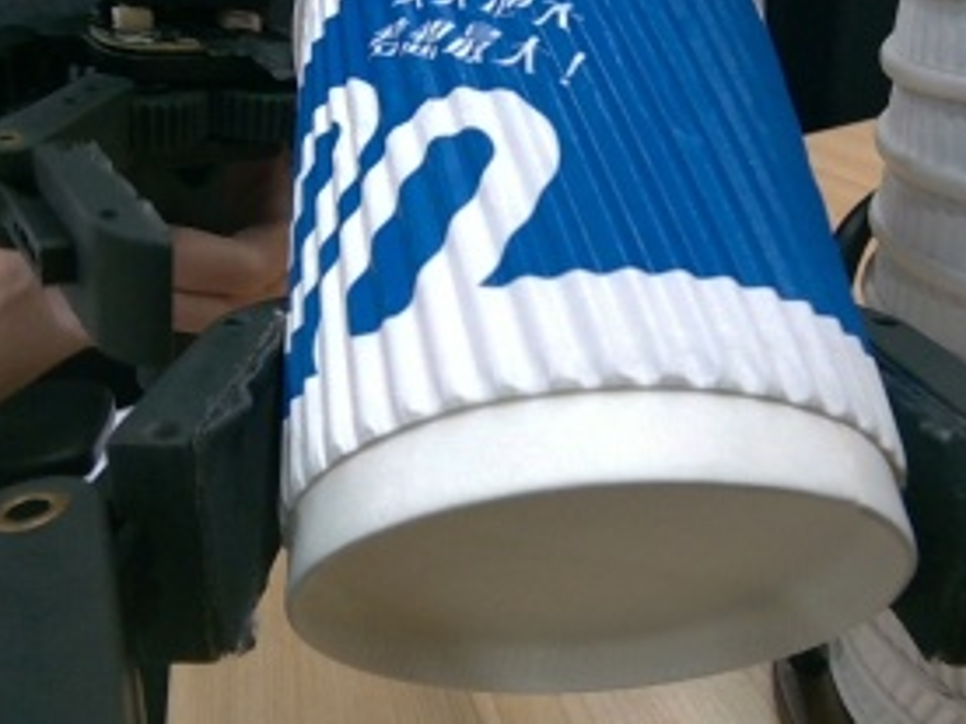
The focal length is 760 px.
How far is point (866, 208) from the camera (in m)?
0.152
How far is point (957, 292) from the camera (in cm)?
11.7
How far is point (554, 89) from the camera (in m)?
0.073
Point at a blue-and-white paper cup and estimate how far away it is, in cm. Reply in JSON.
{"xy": [596, 459], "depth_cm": 5.6}
